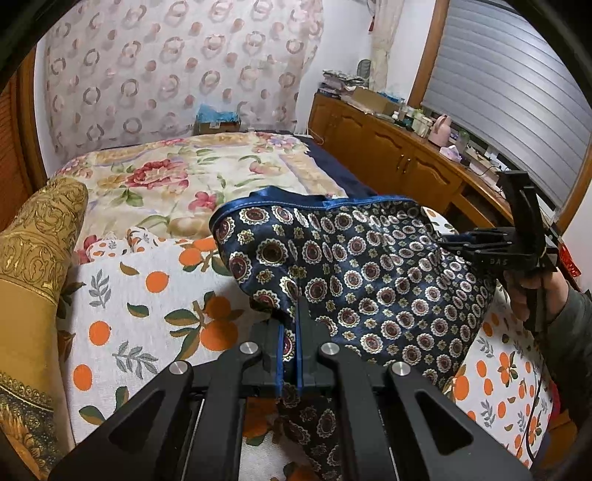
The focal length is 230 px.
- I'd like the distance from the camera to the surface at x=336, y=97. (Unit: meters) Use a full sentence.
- By my estimate, the surface at x=336, y=97 is 1.67 m from the camera.
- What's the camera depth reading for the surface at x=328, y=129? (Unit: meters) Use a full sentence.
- The surface at x=328, y=129 has a depth from the camera of 1.83 m.
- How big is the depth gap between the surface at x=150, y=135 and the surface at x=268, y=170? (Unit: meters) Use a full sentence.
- The distance from the camera to the surface at x=150, y=135 exceeds that to the surface at x=268, y=170 by 0.53 m.
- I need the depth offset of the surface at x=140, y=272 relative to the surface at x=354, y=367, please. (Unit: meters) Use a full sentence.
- Behind the surface at x=354, y=367, at a greater camera distance, sits the surface at x=140, y=272, by 0.10 m.
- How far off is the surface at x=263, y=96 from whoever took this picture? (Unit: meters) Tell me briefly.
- The depth of the surface at x=263, y=96 is 1.63 m.
